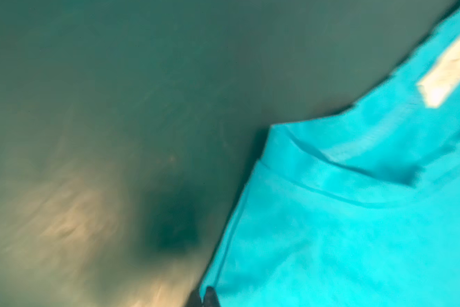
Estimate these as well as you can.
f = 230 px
To push the teal t-shirt at (x=378, y=250) off the nearer of the photo's left and right edges, which side of it do I poke, right or left?
=> Left
If only the right half of the picture were blacked out, would the teal t-shirt at (x=378, y=250) be mostly blacked out too?
=> Yes
